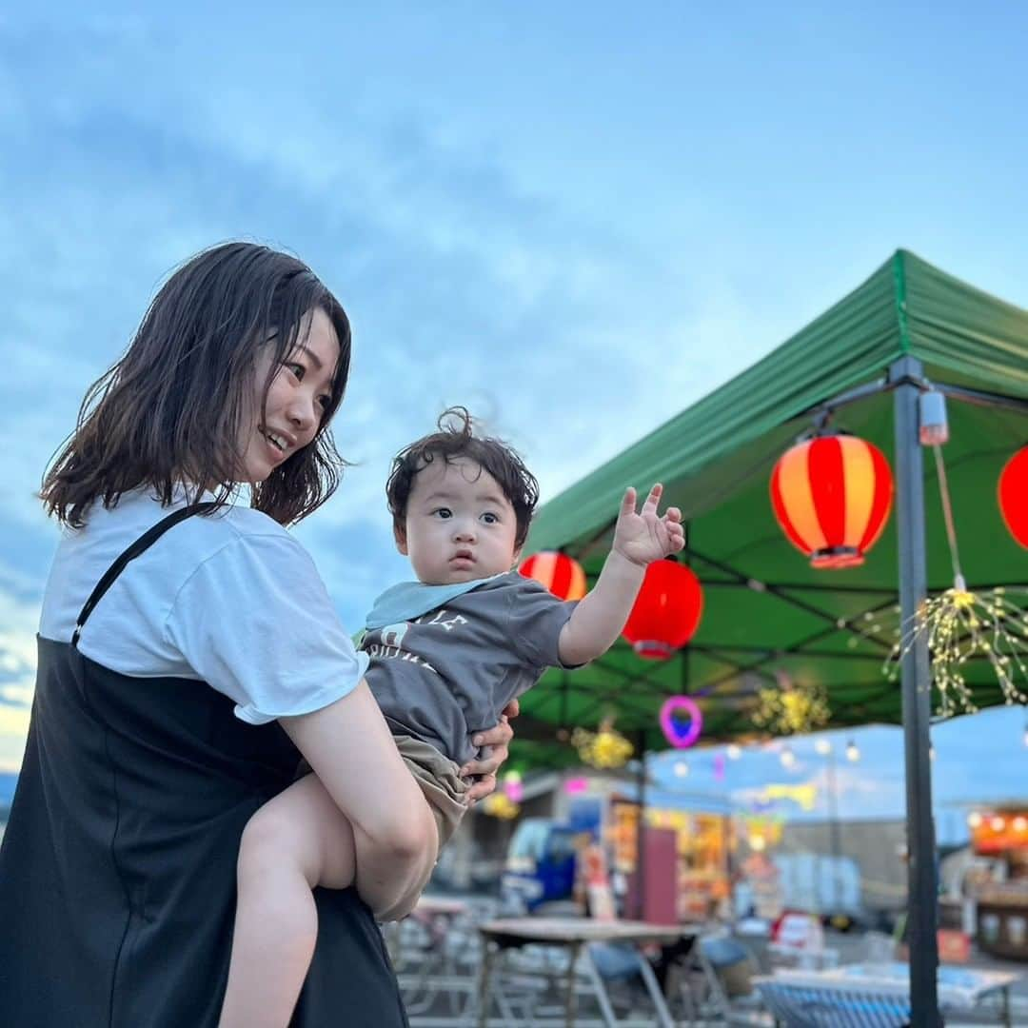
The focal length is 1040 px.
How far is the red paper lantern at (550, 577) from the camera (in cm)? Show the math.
Edge pixels: (525, 558), (584, 596)
Physical size ≈ 31.1 cm
Size in the image = √((584 - 525)² + (596 - 558)²) = 70 px
Distance = focal length · physical size / size in the image = 1040 · 31.1 / 70 = 462.1 cm
